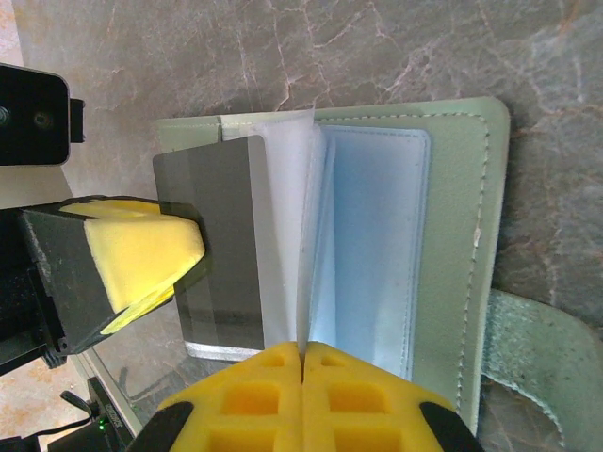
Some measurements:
1. Distance of the spot at (120, 191) from camera < 20 inches?
Yes
2. Compared to the spot at (394, 358), how much farther from the lens is the spot at (120, 310)? Roughly is fine.
The spot at (120, 310) is farther by 1 inch.
3. Would you say the spot at (19, 58) or the spot at (224, 88) is farther from the camera?
The spot at (19, 58) is more distant.
4. Give me the range from the camera to the spot at (8, 183). Roughly is fine.
About 6 inches from the camera.
5. How far would I have to move to get from the spot at (120, 310) to the spot at (224, 88) in a straight line? Roughly is fine.
Around 4 inches, point to point.
6. Let me know the depth of the spot at (314, 51). Roughly is fine.
About 4 inches.
7. How far is the spot at (314, 51) to the spot at (394, 358)? Roughly is fine.
approx 4 inches
